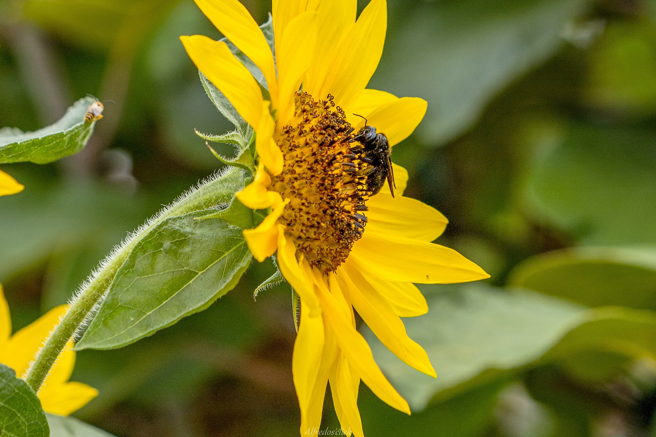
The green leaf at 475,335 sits 13 inches from the camera.
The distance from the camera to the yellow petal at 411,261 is 8 inches.
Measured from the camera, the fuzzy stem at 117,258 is 7 inches away.
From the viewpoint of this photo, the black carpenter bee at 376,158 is 9 inches away.
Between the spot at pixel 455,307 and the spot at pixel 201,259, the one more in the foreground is the spot at pixel 201,259.
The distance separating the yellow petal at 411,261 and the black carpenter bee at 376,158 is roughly 1 inch.
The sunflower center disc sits 8 inches from the camera.
